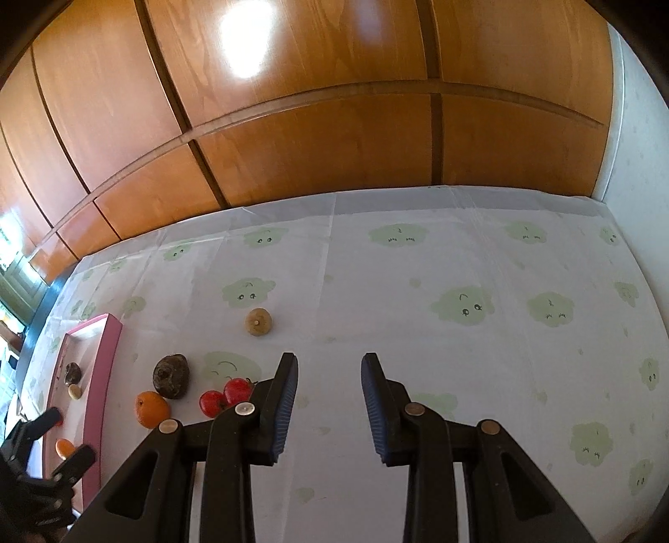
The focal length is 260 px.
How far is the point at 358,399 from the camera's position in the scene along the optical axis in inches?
7.62

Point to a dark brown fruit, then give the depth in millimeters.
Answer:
[170,375], 209 millimeters

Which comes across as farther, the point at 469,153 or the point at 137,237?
the point at 137,237

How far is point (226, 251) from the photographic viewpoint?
0.344 metres

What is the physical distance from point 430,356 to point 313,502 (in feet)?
0.503

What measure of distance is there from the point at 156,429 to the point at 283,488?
147 millimetres

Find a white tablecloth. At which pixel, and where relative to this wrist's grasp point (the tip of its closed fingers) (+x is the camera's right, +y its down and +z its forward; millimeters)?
(460, 272), offset (138, -57, 119)

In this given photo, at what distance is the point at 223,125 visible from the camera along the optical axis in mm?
318

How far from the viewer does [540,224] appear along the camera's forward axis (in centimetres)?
26.7

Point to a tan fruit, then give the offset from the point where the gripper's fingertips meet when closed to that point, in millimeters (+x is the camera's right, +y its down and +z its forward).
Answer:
[258, 320], offset (-69, -9, 109)

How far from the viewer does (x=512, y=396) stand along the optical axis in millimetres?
162

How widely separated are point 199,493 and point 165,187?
0.507 m

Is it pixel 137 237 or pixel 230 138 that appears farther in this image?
pixel 137 237

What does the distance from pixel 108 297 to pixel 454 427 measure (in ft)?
1.787

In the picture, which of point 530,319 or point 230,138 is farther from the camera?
point 230,138

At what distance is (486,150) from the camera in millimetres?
302

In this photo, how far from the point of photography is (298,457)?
0.560 feet

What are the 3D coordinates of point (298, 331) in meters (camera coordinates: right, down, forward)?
(-0.030, 0.039, 0.243)

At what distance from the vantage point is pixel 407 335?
0.721 feet

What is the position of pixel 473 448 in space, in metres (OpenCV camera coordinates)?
(0.046, 0.051, 0.062)

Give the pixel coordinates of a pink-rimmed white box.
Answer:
(105,359)

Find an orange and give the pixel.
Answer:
[65,448]
